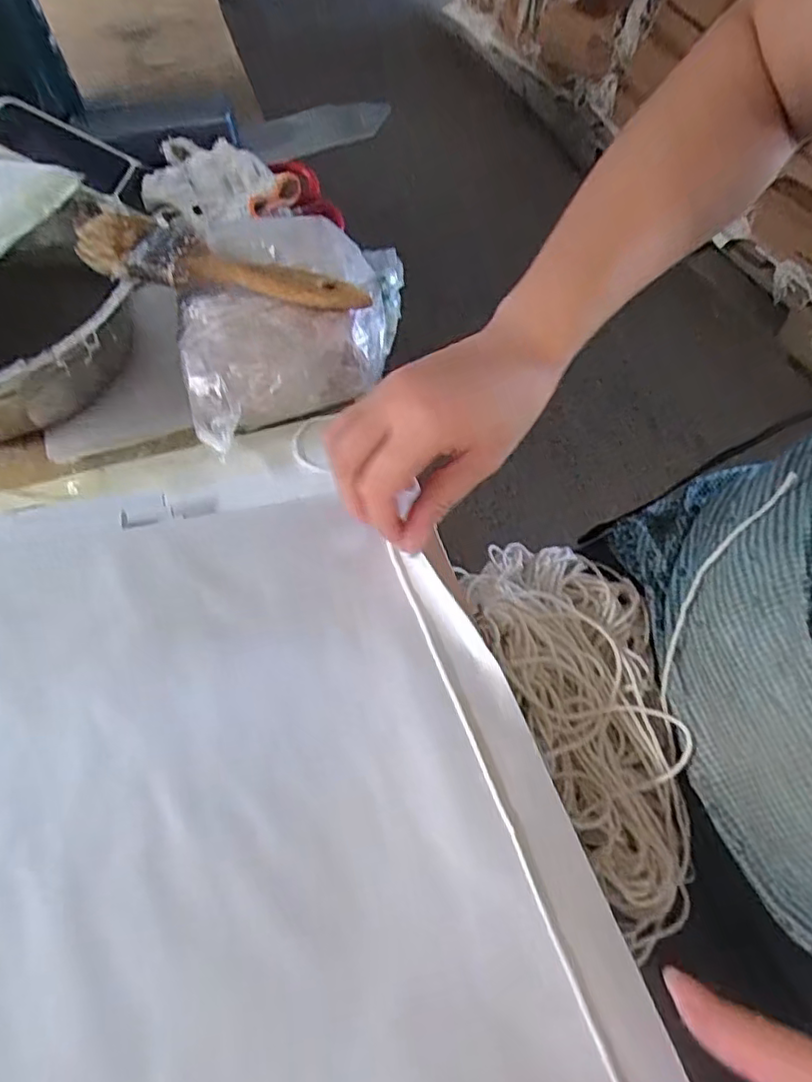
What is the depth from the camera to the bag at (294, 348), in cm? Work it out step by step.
Edge pixels: (226, 223), (226, 454)
Actual span parallel to the image plane ≈ 16.0 cm
Span in pixels = 454 - 223 = 231 px
Focal length ≈ 620 px
Depth = focal length * actual span / span in pixels = 620 * 16.0 / 231 = 42.9 cm
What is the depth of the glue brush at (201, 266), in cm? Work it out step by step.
Edge pixels: (75, 236), (368, 294)
Actual span parallel to the image plane ≈ 19.0 cm
Span in pixels = sqrt((368 - 75)^2 + (294 - 236)^2) = 299 px
Depth = focal length * actual span / span in pixels = 620 * 19.0 / 299 = 39.4 cm
